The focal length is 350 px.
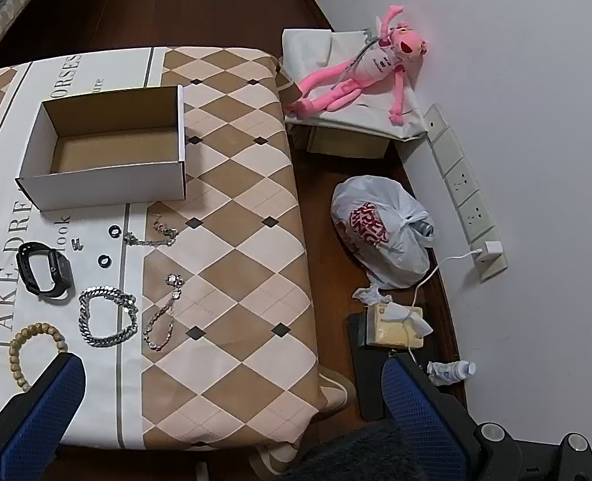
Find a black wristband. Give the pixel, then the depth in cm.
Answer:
(45,269), 31.0 cm

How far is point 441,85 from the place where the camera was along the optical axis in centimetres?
78.0

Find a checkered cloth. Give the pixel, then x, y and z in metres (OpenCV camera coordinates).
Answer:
(237,278), at (-0.060, 0.039, 0.361)

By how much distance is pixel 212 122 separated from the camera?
0.446 m

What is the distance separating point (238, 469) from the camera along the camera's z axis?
23.91 inches

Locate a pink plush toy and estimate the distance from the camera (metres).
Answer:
[369, 71], 0.883 metres

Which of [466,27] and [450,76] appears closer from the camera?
[466,27]

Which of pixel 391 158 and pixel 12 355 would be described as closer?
pixel 12 355

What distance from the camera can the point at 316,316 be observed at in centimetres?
83.7

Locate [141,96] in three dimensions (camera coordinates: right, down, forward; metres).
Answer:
(-0.177, -0.174, 0.368)

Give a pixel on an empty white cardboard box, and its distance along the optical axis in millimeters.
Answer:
(110,186), 331 millimeters

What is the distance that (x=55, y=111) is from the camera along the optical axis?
0.342 metres

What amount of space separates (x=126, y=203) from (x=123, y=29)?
1278mm

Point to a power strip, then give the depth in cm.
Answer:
(466, 192), 75.6 cm

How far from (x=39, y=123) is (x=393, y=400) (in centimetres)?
43.2

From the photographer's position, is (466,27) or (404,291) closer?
(466,27)

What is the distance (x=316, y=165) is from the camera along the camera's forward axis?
3.367 ft

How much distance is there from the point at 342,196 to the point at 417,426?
32.53 inches

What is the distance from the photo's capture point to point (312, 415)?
0.324 m

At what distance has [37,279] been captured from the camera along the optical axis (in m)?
0.302

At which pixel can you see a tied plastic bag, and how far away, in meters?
(380, 232), 0.761 meters

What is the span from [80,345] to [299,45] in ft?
3.318

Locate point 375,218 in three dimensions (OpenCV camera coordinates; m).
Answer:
(0.173, -0.049, 0.761)
